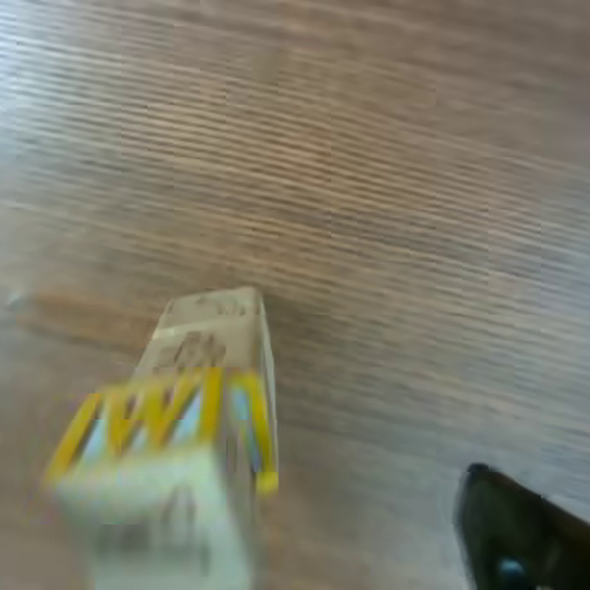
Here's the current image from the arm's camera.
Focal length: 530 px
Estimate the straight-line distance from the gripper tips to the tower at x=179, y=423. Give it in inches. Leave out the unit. 0.5
